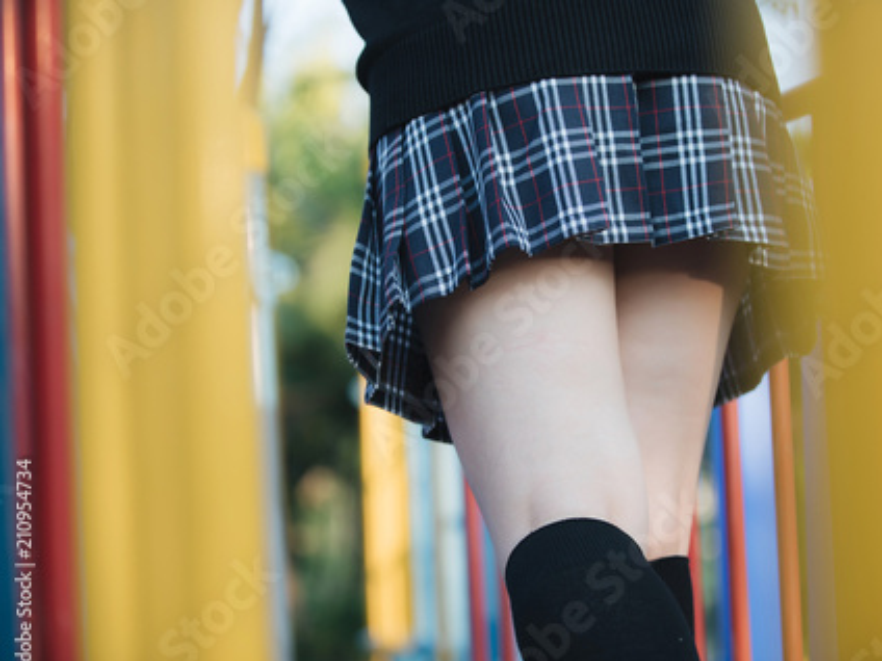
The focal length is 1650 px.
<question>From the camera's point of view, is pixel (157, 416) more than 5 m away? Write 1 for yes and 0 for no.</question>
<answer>0</answer>
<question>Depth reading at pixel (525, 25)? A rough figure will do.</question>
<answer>Pixel (525, 25) sits about 1.4 m away.</answer>
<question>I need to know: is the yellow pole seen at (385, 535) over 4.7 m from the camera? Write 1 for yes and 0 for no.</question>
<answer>0</answer>
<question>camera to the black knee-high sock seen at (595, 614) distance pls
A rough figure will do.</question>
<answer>I'd estimate 1.3 m.</answer>
